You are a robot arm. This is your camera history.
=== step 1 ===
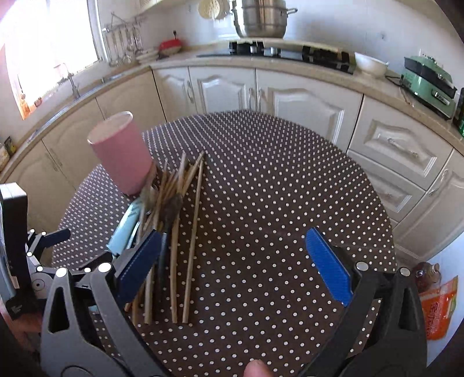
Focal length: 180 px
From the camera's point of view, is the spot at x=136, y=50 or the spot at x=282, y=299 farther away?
The spot at x=136, y=50
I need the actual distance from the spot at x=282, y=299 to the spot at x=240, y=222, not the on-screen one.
Approx. 0.105 meters
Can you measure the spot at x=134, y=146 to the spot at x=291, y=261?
Approx. 0.252 meters
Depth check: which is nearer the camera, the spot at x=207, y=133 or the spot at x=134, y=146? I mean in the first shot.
The spot at x=134, y=146
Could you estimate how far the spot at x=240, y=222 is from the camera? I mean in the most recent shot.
Approx. 0.213 meters
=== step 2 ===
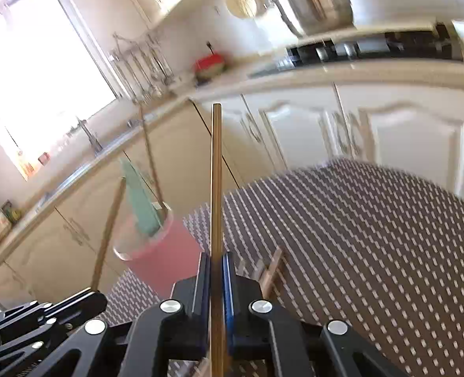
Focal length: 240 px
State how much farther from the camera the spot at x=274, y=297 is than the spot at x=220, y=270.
Approx. 0.120 meters
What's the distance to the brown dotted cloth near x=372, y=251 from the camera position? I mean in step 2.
Approx. 0.225 meters
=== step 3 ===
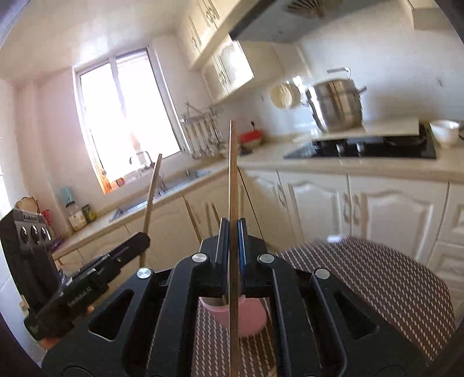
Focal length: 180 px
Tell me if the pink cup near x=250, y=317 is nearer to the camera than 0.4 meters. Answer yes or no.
Yes
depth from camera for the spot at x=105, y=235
Approx. 0.878 meters
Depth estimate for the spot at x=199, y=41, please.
Approx. 1.189 meters
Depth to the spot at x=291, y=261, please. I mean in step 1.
Approx. 0.171 meters
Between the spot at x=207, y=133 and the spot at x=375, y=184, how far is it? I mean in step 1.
Approx. 0.672 meters
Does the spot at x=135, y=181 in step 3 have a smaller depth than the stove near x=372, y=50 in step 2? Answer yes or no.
No
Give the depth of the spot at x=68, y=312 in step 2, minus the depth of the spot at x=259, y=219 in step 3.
-1.219 meters
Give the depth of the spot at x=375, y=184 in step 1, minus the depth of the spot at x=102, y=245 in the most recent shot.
-0.308 meters
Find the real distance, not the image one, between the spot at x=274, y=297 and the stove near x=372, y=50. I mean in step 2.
Approx. 0.731 meters
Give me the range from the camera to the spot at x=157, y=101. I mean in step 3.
Approx. 1.597 meters
